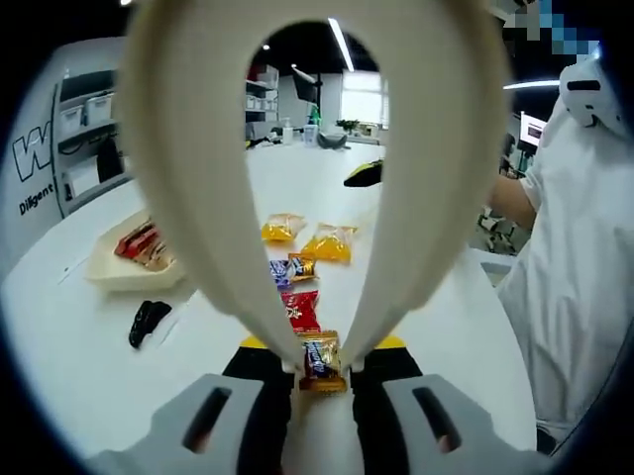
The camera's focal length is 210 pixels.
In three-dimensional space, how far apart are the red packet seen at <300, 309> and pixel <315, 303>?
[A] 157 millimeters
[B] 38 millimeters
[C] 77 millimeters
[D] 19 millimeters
D
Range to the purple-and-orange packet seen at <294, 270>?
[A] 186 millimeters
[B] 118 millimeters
A
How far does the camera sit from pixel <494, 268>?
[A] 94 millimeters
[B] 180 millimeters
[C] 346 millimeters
C
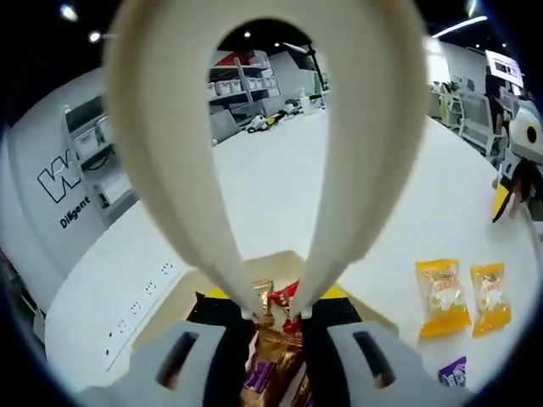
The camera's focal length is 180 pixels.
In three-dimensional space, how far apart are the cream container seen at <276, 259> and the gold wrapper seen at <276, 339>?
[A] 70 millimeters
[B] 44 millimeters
A
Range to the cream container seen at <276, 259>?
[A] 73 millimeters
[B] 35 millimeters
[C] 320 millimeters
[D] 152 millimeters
D
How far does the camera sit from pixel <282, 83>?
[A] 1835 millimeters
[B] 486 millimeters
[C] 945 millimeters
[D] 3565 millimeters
D
